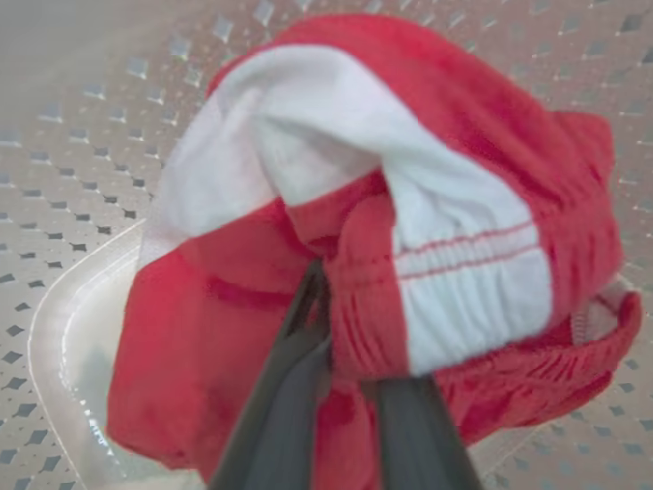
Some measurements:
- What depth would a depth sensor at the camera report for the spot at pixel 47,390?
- about 17.7 centimeters
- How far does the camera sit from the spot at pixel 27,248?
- about 14.5 centimeters
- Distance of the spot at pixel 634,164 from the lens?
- about 16.7 centimeters
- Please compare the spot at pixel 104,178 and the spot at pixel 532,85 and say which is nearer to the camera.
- the spot at pixel 104,178
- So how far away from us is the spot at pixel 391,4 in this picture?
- about 13.4 centimeters
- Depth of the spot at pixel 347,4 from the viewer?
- about 12.7 centimeters
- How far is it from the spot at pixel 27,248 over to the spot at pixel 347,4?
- about 12.9 centimeters
